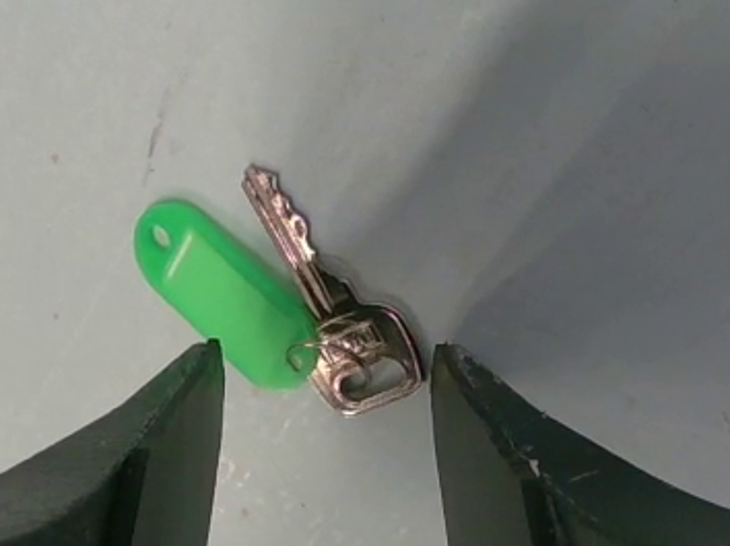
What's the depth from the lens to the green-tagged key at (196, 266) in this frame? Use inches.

About 6.6 inches.

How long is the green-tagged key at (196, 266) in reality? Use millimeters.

About 48 millimeters.

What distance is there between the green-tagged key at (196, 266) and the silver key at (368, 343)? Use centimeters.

About 3.9 centimeters.

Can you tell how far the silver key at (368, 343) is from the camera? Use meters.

About 0.157 meters.

